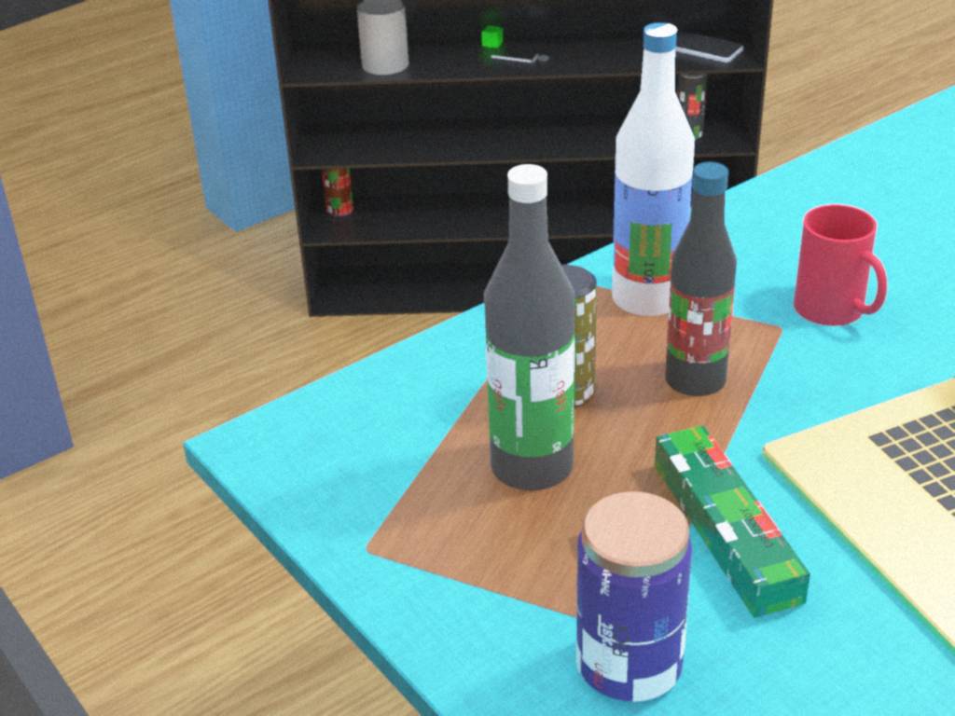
The box at pixel (731, 522) is how far from the camera? In metres, please.
Answer: 1.17m or so.
What's the straight distance from the bottle at pixel (651, 183) over to the box at pixel (731, 522)? In metres, please.
Answer: It comes to 0.37m.
From where this photo was taken, how far away is the bottle at pixel (651, 183)? In metres, please.
Answer: Roughly 1.38m from the viewpoint.
